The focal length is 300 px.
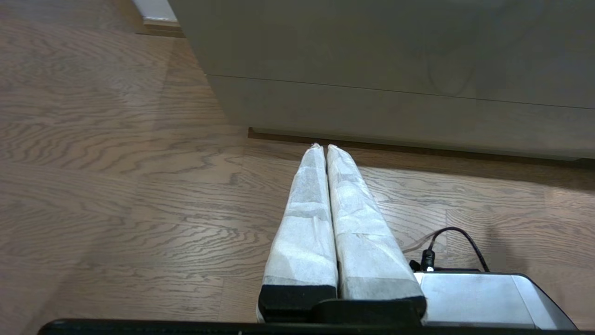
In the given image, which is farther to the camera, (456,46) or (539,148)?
(539,148)

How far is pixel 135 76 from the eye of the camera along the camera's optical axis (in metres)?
1.039

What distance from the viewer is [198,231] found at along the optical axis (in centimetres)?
87.6

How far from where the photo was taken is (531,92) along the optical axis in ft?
1.813

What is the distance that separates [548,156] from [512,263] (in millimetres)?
308

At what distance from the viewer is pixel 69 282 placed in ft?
2.806

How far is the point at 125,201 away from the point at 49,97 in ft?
1.620

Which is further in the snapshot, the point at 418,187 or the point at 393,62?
the point at 418,187

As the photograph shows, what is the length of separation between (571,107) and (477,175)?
339mm

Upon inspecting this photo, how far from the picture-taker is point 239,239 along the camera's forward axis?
863mm

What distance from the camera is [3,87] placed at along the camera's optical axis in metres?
1.045

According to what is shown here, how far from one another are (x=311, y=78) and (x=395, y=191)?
18.16 inches

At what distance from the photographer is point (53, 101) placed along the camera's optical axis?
1.023m

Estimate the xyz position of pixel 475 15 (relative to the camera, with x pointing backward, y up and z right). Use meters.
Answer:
(-0.411, 0.217, 0.245)

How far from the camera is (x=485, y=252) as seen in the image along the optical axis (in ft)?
2.720

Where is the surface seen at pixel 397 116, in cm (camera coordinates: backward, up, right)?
(-69.7, 12.9, 22.9)

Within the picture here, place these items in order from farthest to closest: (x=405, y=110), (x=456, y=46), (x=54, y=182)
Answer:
(x=54, y=182), (x=405, y=110), (x=456, y=46)

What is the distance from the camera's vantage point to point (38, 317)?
83.4 cm

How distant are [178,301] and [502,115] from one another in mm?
923

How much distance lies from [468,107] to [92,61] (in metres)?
1.202

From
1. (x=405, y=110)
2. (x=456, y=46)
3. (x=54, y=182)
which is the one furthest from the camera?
(x=54, y=182)

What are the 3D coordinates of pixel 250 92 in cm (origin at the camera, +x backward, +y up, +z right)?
(-67.0, 17.7, -10.7)

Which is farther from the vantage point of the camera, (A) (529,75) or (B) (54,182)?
(B) (54,182)
